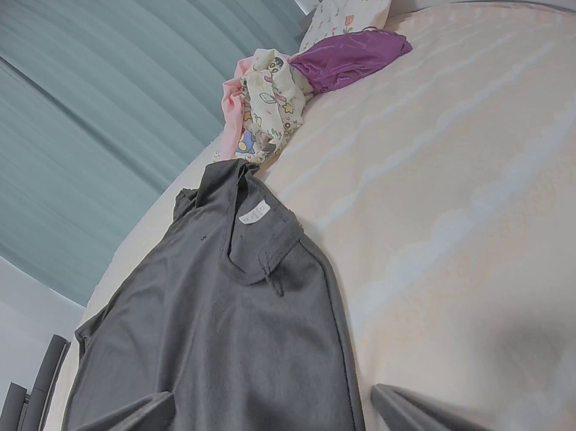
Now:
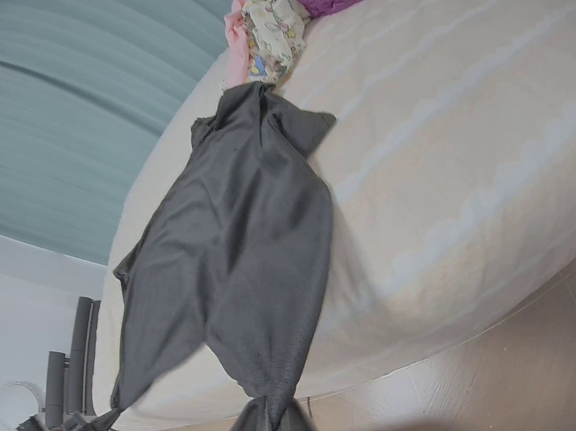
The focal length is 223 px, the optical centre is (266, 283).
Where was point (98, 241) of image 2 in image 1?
[84, 283]
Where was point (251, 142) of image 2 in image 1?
[221, 233]
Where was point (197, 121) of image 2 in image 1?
[183, 191]
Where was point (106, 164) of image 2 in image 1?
[106, 209]
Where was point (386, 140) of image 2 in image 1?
[386, 274]
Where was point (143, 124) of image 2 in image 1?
[148, 179]
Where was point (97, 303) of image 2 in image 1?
[68, 346]
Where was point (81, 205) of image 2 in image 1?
[75, 244]
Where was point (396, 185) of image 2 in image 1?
[394, 365]
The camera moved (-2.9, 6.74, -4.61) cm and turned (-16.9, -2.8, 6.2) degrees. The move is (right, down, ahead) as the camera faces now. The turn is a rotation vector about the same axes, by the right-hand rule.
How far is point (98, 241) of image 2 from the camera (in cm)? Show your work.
Same point in image 1: (84, 283)
Lens distortion: too large to triangulate
Depth ≈ 203.4 cm
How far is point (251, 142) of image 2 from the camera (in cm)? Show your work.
Same point in image 1: (221, 233)
Lens distortion: too large to triangulate
Depth ≈ 26.8 cm
